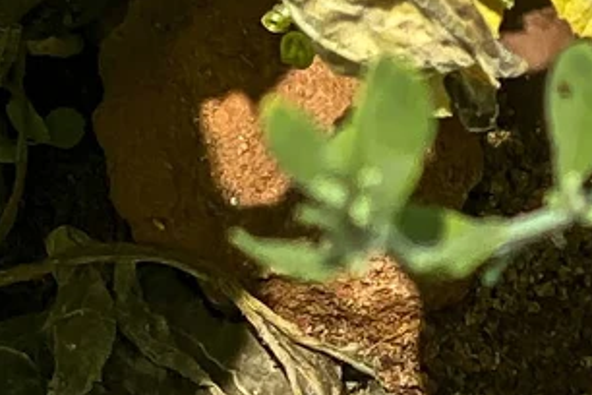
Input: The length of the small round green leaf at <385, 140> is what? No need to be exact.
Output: I'd guess 4 centimetres.
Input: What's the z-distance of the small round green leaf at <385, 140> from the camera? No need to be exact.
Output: Somewhere near 62 centimetres.
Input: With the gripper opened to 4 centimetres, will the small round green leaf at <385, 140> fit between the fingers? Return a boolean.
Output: True
